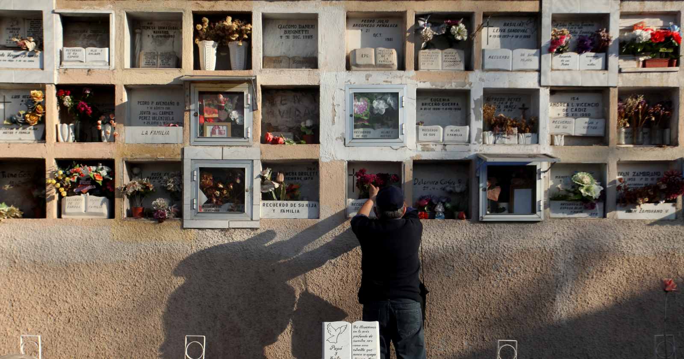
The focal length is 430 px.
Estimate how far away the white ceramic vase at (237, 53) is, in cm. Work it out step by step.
Edge pixels: (237, 40), (237, 70)
Physical size ≈ 35.3 cm
Apparent size = 70 - 40 = 30 px
Distance from the camera = focal length × physical size / apparent size = 430 × 35.3 / 30 = 506.0 cm
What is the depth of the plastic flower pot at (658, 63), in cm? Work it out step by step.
Edge pixels: (643, 63), (669, 63)
Physical size ≈ 31.6 cm
Apparent size = 669 - 643 = 26 px
Distance from the camera = focal length × physical size / apparent size = 430 × 31.6 / 26 = 522.6 cm
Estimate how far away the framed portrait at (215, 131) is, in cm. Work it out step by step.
Edge pixels: (203, 130), (231, 130)
Physical size ≈ 33.1 cm
Apparent size = 231 - 203 = 28 px
Distance from the camera = focal length × physical size / apparent size = 430 × 33.1 / 28 = 508.3 cm
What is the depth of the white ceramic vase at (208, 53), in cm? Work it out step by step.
Edge pixels: (207, 40), (207, 70)
Physical size ≈ 36.1 cm
Apparent size = 70 - 40 = 30 px
Distance from the camera = focal length × physical size / apparent size = 430 × 36.1 / 30 = 517.4 cm
